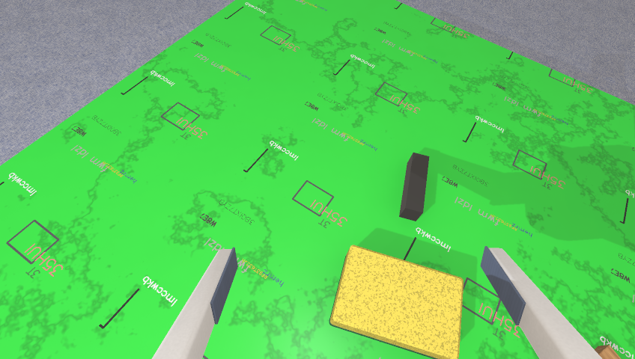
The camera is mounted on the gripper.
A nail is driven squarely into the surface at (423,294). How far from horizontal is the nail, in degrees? About 90°.
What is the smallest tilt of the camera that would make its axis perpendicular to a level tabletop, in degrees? About 30°.
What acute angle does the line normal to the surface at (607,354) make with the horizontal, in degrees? About 89°.
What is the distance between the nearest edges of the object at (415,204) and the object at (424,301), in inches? About 1.9 inches.
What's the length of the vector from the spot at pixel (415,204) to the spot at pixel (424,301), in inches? About 3.3 inches.
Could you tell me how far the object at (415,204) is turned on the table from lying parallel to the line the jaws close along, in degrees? About 76°.
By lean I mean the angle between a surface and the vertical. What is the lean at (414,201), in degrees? About 90°.
